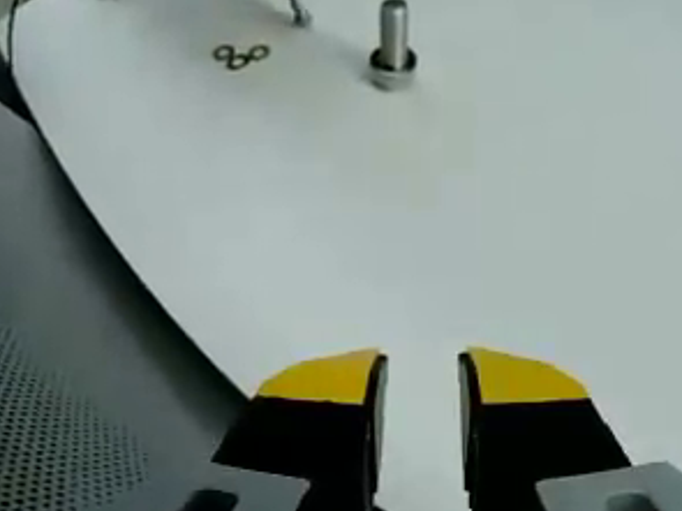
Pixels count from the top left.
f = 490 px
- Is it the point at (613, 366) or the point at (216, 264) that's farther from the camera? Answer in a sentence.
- That would be the point at (216, 264).
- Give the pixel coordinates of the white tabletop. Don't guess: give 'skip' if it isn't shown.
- (673, 186)
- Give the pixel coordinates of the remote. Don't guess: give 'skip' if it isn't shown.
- skip
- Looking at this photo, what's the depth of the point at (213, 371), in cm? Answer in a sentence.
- The camera is 26.0 centimetres from the point at (213, 371).
